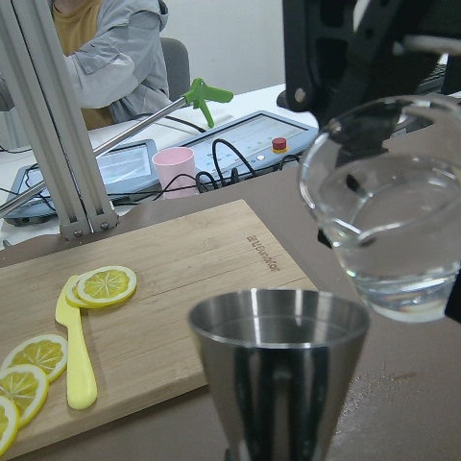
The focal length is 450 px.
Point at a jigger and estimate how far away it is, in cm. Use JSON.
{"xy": [279, 350], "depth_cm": 10.0}
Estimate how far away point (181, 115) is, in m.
1.165
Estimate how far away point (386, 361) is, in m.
0.363
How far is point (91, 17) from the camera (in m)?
1.108
